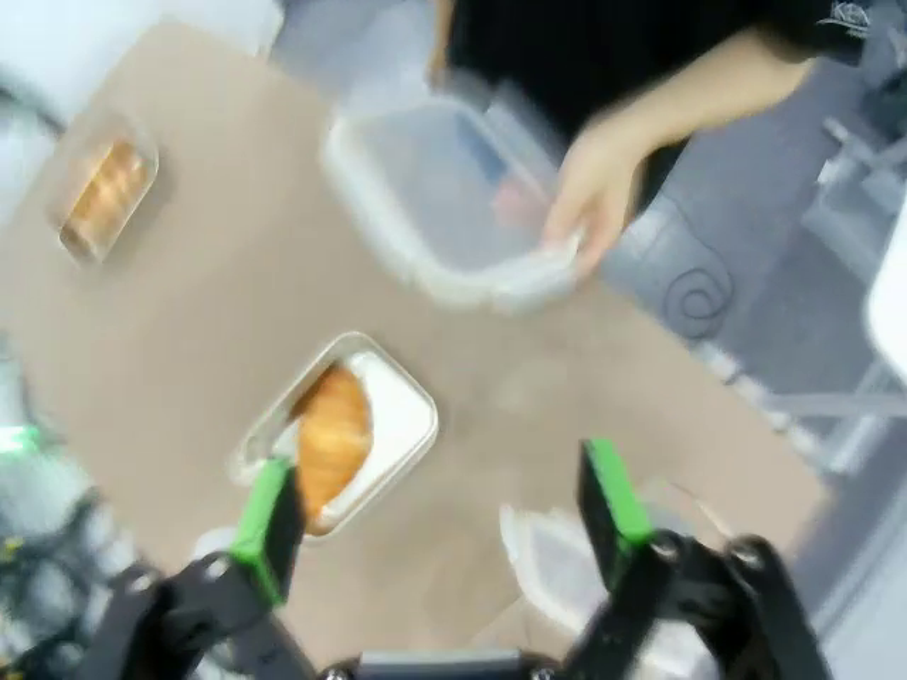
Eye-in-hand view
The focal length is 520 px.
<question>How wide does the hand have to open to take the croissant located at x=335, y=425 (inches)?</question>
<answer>2.8</answer>
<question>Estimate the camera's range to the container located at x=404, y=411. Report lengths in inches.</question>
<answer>19.9</answer>
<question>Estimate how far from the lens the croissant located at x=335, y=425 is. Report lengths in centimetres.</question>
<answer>47.2</answer>
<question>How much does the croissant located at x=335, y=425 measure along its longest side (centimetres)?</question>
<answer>13.0</answer>
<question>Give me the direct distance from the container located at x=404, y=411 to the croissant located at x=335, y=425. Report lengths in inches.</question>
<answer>2.8</answer>
